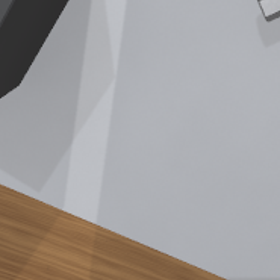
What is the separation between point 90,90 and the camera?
17.2cm

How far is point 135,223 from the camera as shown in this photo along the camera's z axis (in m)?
0.187

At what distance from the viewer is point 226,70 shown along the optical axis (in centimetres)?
16.1

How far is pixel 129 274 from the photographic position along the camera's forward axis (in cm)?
19.7

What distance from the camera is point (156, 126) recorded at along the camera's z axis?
172mm

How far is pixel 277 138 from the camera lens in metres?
0.166
